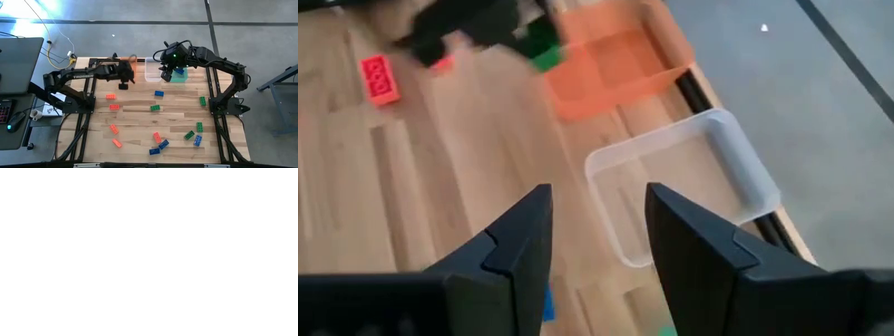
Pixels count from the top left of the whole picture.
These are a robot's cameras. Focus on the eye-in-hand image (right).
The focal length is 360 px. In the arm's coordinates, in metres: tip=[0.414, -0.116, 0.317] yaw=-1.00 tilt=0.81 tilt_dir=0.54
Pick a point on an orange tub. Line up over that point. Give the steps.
Orange tub: pixel (620, 55)
Spot straight below the gripper: (568, 279)
Error right in the picture ~ 0.072 m
Error up in the picture ~ 0.299 m
Picture right, in the arm's axes = (cos(yaw), sin(yaw)) = (cos(-1.00), sin(-1.00)) = (0.540, -0.841)
Picture up, in the arm's axes = (-sin(yaw), cos(yaw)) = (0.841, 0.540)
Move = error right * picture right + error up * picture up = 0.072 * (0.540, -0.841) + 0.299 * (0.841, 0.540) = (0.290, 0.101) m
Target = tip + move = (0.414, -0.116) + (0.290, 0.101) = (0.704, -0.015) m
Distance to move = sqrt(0.290**2 + 0.101**2) = 0.307 m
Lined up before the move (within 0.02 m)? 0.307 >= 0.02, so no
